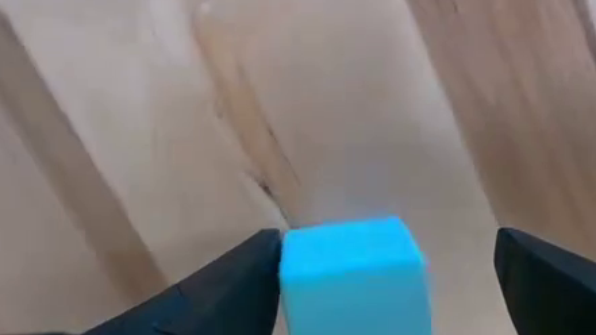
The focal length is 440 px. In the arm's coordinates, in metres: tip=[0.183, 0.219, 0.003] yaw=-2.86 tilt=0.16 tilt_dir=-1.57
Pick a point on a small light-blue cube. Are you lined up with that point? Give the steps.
Small light-blue cube: at (356, 299)
Going straight down, the gripper lands at: (395, 246)
Error right in the image ~ -0.012 m
Error up in the image ~ -0.004 m
Image right, in the arm's axes = (cos(yaw), sin(yaw)) = (cos(-2.86), sin(-2.86)) = (-0.961, -0.278)
Image up, in the arm's axes = (-sin(yaw), cos(yaw)) = (0.278, -0.961)
Move = error right * image right + error up * image up = -0.012 * (-0.961, -0.278) + (-0.004) * (0.278, -0.961) = (0.010, 0.007) m
Goal = tip + move = (0.183, 0.219) + (0.010, 0.007) = (0.193, 0.226) m
Length of the move = sqrt(0.010**2 + 0.007**2) = 0.012 m
Lined up (within 0.02 m)? 0.012 < 0.02, so yes
